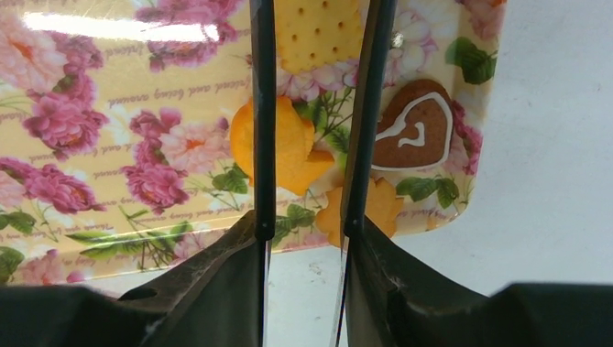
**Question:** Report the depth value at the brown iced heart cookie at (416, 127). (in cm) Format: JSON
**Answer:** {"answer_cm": 18}

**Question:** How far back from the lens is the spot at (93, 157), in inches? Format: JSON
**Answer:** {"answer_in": 7}

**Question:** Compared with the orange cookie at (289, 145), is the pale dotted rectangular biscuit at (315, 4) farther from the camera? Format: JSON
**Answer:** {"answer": false}

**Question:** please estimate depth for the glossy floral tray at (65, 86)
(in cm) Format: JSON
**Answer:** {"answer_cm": 16}

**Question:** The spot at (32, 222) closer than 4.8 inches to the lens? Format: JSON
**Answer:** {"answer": false}

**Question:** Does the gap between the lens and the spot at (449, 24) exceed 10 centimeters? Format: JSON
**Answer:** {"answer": true}

